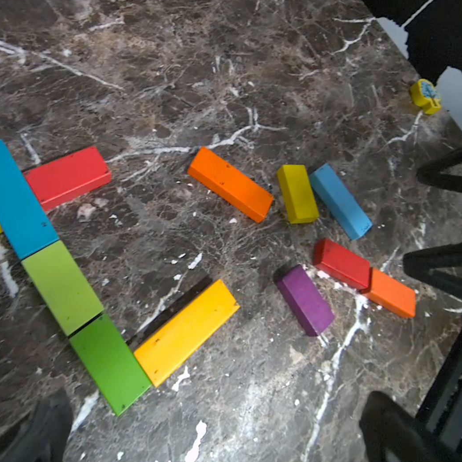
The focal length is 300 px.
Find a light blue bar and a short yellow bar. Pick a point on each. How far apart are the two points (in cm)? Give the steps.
Light blue bar: pixel (340, 201), depth ≈ 34.2 cm
Short yellow bar: pixel (298, 194), depth ≈ 32.2 cm
Difference in the image plane ≈ 5.4 cm
Depth difference = 34.2 - 32.2 = 2.0 cm
Distance = √(difference in the image plane² + depth difference²) = √(5.4² + 2.0²) = 5.8 cm
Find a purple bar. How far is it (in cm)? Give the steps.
Pixel: (304, 299)
Edges: (289, 307), (317, 289)
Apparent span = √((317 - 289)² + (307 - 289)²) = 33 px
Actual span ≈ 3.3 cm
Distance from the camera = focal length × actual span / apparent span = 300 × 3.3 / 33 = 30.0 cm
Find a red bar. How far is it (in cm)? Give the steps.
Pixel: (68, 176)
Edges: (34, 193), (104, 160)
Apparent span = √((104 - 34)² + (193 - 160)²) = 77 px
Actual span ≈ 6.0 cm
Distance from the camera = focal length × actual span / apparent span = 300 × 6.0 / 77 = 23.4 cm
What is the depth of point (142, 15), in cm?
34.6
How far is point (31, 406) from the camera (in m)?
0.20
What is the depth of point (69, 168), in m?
0.24
